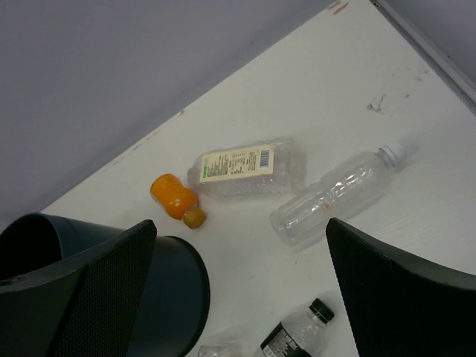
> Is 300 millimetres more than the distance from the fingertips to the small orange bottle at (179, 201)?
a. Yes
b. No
b
